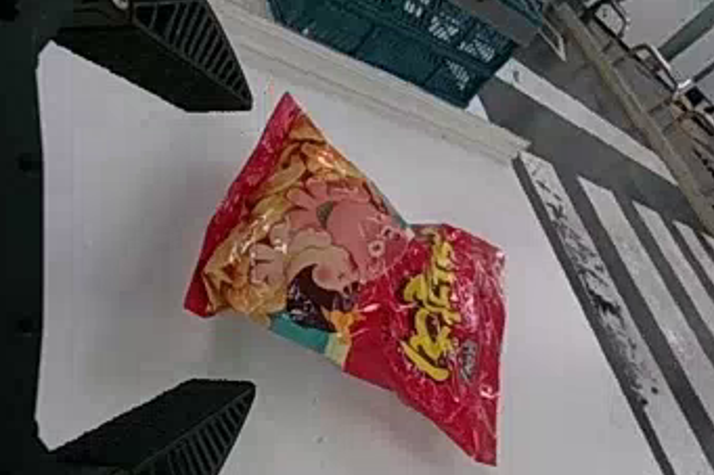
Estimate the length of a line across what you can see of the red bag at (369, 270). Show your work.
Real size ≈ 21.3 cm
Opposite edges: (226, 196), (501, 339)
Apparent size = √((501 − 226)² + (339 − 196)²) = 310 px
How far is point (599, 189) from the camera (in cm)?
357.0
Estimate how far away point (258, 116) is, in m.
0.388
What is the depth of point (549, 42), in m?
5.642
